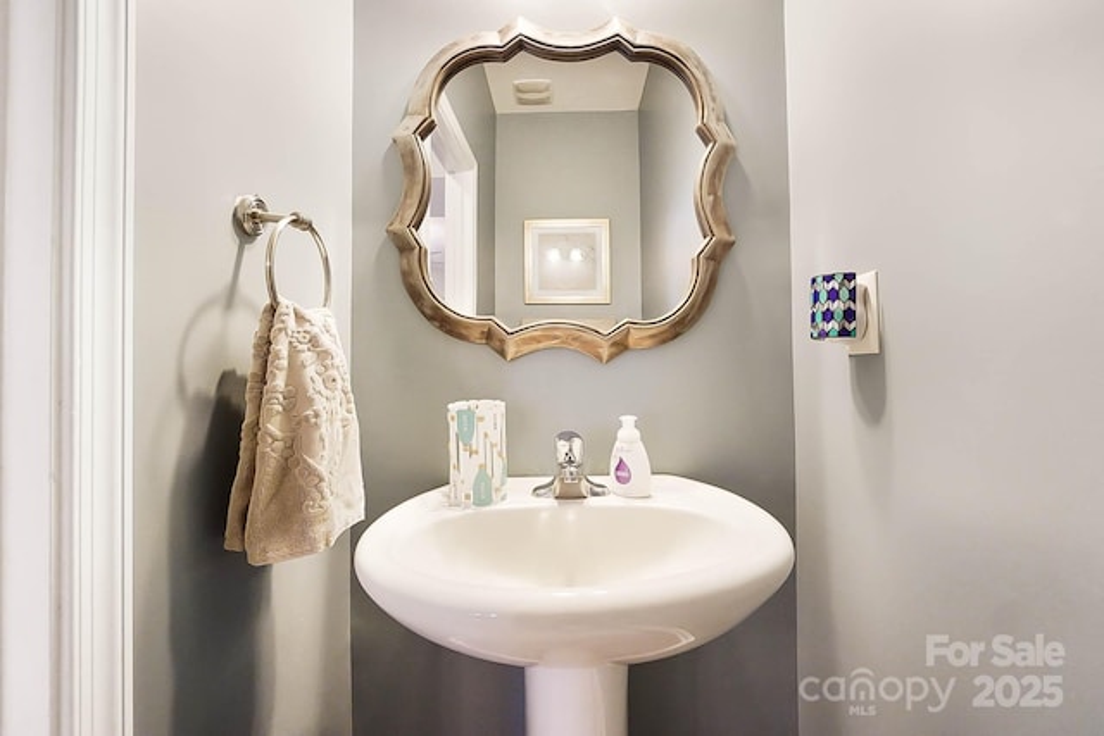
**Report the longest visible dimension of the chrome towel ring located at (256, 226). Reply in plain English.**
It's about 17.1 centimetres long.

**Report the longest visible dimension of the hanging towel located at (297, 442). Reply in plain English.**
It's about 29.8 centimetres long.

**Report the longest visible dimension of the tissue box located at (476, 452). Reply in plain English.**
It's about 16.4 centimetres long.

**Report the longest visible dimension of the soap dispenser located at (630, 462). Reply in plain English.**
It's about 13.2 centimetres long.

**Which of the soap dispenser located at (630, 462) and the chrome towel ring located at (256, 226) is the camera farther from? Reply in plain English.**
The soap dispenser sits farther back.

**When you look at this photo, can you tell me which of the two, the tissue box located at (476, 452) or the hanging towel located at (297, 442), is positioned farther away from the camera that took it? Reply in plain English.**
The tissue box is further.

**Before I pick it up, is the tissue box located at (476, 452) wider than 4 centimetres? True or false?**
true

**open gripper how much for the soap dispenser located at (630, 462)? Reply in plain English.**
The soap dispenser located at (630, 462): about 6.1 centimetres.

